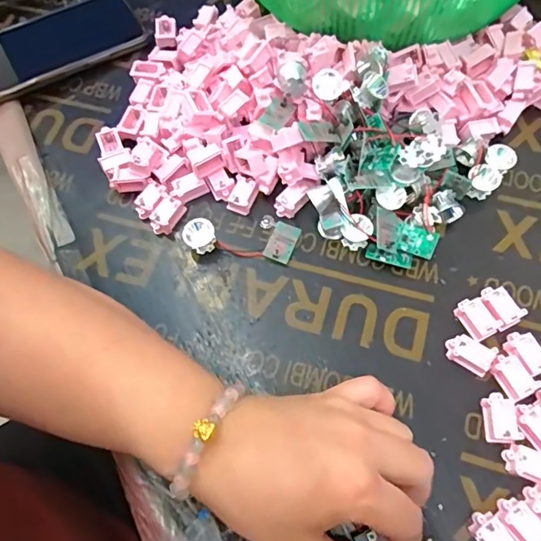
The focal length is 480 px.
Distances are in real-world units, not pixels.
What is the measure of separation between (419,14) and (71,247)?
32.0 centimetres

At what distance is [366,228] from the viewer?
13.66 inches

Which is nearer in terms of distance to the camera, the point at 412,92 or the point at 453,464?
the point at 453,464

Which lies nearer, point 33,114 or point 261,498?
point 261,498

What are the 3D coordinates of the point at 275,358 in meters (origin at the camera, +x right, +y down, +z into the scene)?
(0.003, 0.061, 0.333)

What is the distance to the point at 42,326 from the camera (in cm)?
28.0

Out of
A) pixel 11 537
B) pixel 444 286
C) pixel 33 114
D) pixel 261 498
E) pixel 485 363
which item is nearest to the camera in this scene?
pixel 261 498

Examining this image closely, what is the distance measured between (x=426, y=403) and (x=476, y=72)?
26.9 cm

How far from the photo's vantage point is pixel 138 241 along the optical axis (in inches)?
14.66

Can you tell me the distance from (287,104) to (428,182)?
4.87 inches

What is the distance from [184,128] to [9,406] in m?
0.231

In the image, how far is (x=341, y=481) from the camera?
0.232 meters

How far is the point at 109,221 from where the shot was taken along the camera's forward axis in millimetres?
381

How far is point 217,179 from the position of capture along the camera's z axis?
1.230ft

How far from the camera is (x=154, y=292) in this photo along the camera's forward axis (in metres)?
0.356

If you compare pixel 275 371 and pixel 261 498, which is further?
pixel 275 371

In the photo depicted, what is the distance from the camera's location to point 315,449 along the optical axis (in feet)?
0.789

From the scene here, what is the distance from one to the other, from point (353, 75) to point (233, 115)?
99mm

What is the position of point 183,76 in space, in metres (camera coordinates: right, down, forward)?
(-0.075, -0.168, 0.418)

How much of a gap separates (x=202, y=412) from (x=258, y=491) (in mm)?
47

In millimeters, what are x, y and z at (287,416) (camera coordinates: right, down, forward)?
(9, 79, 260)

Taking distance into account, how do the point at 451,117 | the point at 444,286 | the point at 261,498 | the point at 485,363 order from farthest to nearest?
1. the point at 451,117
2. the point at 444,286
3. the point at 485,363
4. the point at 261,498

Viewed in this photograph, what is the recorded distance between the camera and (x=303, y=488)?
23.4cm
